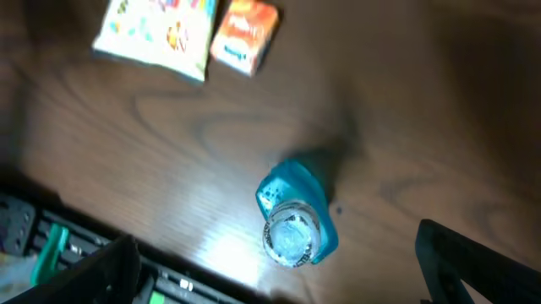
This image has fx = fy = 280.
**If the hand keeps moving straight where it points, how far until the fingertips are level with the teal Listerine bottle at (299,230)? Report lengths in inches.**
Approximately 1.7 in.

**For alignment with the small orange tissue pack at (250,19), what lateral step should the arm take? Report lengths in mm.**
20 mm left.

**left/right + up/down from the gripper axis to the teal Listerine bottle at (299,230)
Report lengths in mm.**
17 mm right, 29 mm down.

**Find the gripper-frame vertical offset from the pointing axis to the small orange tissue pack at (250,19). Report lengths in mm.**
78 mm up.

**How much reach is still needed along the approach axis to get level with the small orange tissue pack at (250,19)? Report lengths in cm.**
Approximately 25.2 cm.

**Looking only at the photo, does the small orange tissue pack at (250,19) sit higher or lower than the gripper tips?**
Higher.

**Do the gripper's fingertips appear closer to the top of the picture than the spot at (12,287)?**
Yes.

